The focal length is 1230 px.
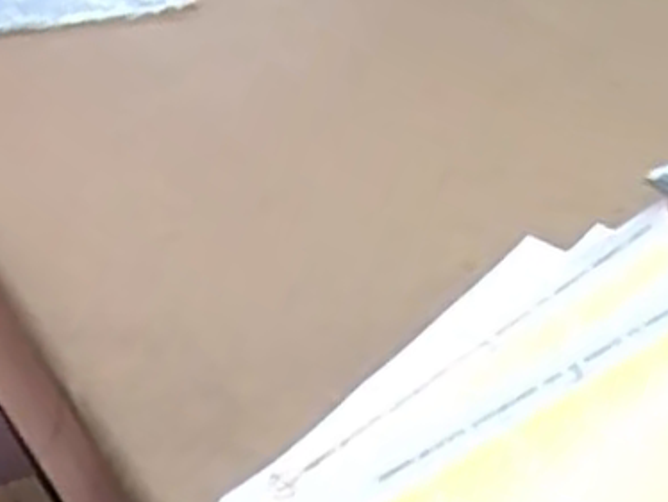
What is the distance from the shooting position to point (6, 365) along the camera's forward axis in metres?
0.602

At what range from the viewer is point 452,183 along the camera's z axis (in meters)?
1.297

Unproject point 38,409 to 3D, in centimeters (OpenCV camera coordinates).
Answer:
(-13.8, 7.4, 57.3)

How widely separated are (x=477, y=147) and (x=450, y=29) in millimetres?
178

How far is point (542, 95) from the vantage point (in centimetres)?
116.0

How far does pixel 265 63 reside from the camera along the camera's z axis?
0.808 m

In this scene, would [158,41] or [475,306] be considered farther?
[158,41]

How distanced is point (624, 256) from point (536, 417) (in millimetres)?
125

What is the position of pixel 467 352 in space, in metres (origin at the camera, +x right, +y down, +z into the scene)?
(0.057, 0.044, 0.527)

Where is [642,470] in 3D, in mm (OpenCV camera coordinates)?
(123, 88, 493)

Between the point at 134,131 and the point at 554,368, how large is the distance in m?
0.315

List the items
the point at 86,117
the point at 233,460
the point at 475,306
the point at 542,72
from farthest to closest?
the point at 542,72 > the point at 86,117 > the point at 475,306 > the point at 233,460

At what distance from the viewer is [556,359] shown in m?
0.520

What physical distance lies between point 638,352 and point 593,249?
7.7cm

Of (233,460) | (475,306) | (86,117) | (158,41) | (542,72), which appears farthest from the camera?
(542,72)

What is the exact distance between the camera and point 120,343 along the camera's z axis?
0.553m

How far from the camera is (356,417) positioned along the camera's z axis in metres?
0.489

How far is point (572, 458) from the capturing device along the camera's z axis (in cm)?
49.2

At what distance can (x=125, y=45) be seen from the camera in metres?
0.803

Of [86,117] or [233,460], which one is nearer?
[233,460]

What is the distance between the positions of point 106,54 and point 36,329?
280 mm

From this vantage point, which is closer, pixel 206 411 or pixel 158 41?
pixel 206 411

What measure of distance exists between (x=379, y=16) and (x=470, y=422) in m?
0.714
